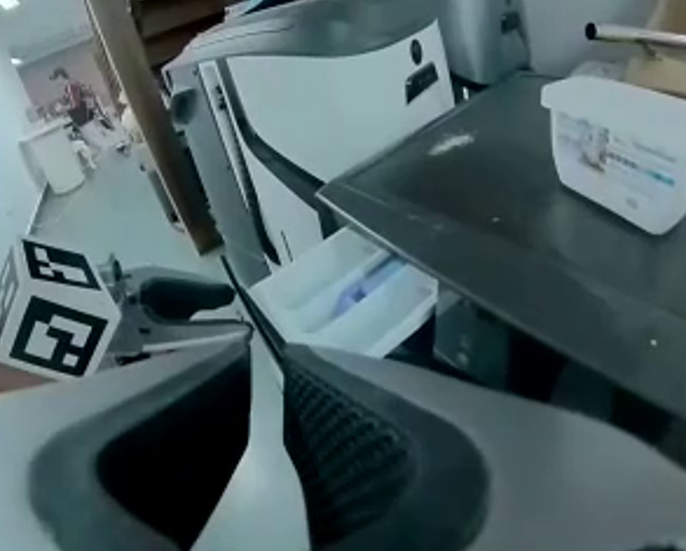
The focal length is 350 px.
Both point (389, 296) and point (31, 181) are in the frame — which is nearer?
point (389, 296)

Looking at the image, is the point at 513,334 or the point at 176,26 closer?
the point at 513,334

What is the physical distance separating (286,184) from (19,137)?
4278 millimetres

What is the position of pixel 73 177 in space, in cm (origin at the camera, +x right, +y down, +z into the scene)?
(-307.3, -97.9, 323.0)

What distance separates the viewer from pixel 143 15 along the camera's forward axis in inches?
44.83

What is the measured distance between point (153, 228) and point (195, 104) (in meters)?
1.71

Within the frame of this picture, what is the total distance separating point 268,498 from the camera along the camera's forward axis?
0.96m

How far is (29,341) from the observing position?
0.17 meters

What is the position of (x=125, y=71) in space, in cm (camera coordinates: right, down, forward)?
(-91.9, -83.2, 114.5)

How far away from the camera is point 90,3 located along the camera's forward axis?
0.91 meters

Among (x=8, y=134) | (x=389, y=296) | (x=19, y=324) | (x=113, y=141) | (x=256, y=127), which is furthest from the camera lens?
(x=113, y=141)

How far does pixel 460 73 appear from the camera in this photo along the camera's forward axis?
1038 mm

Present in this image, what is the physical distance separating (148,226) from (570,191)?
2.47 metres

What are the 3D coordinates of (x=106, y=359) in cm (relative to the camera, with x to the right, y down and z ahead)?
(-15.4, 6.5, 21.2)

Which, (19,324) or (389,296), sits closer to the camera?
(19,324)

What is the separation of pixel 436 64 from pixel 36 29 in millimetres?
4649

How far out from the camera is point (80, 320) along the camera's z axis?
18.8 cm

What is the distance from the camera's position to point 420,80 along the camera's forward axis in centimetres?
65.5

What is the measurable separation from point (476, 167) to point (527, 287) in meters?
0.19

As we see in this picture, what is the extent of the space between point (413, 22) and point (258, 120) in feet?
1.25

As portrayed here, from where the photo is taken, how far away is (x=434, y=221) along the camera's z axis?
0.35 m

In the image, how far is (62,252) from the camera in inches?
8.23

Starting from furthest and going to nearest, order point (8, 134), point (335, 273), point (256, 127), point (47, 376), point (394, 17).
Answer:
point (8, 134), point (256, 127), point (394, 17), point (335, 273), point (47, 376)
